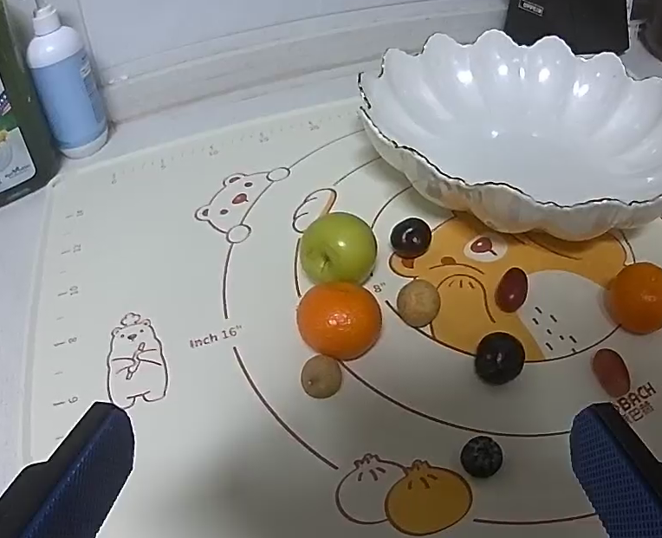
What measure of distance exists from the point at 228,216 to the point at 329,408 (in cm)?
19.1

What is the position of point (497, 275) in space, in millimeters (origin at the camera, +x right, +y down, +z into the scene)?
(112, 4, 346)

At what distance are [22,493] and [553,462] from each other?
0.818ft

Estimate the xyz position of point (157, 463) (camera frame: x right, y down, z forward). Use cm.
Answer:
(-9.5, 10.6, 26.6)

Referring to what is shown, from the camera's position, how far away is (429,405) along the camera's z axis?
0.281 m

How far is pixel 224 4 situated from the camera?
52.4 centimetres

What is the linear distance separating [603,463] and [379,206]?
0.328 meters

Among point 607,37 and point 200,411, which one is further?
point 607,37

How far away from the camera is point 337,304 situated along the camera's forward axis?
11.31 inches

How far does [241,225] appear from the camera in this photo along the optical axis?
1.324ft

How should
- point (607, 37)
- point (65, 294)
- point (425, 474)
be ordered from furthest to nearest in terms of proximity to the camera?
point (607, 37), point (65, 294), point (425, 474)

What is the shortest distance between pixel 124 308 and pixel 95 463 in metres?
0.277

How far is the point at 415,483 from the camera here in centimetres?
24.9

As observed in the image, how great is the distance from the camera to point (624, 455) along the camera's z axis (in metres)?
0.084

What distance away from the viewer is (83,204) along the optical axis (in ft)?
1.455

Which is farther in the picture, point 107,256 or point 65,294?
point 107,256

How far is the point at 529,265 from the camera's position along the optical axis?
350mm

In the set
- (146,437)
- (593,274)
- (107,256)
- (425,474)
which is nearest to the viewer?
(425,474)

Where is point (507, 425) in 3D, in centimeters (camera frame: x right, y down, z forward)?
(9.4, 8.5, 26.7)

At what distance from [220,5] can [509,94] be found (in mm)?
321

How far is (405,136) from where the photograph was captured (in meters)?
0.439

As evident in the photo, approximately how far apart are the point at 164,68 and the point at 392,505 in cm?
50.2
